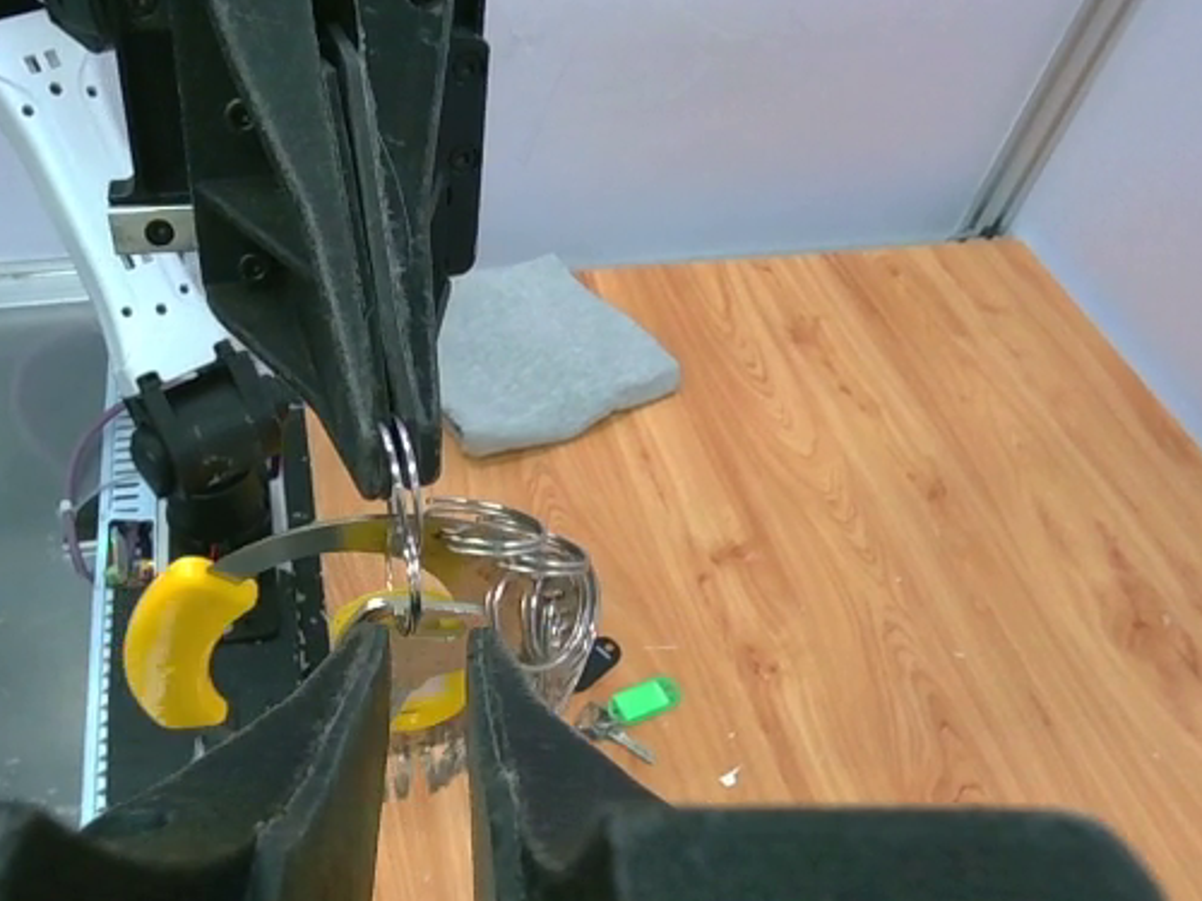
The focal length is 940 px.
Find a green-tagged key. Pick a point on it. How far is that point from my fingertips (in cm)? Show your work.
Where the fingertips would meet: at (425, 650), depth ~ 14.9 cm
Green-tagged key: at (657, 695), depth ~ 58.4 cm
Forward = object depth - fingertip depth = 58.4 - 14.9 = 43.5 cm
Right of the fingertips ~ 12.6 cm
Down from the fingertips ~ 8.5 cm
Total distance = sqrt(forward**2 + right**2 + down**2) = sqrt(43.5**2 + 12.6**2 + 8.5**2) = 46.1 cm
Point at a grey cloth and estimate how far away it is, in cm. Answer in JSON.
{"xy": [539, 359], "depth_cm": 73.9}
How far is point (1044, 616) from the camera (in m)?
0.641
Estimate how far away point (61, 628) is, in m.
0.596
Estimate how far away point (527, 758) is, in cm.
9.1
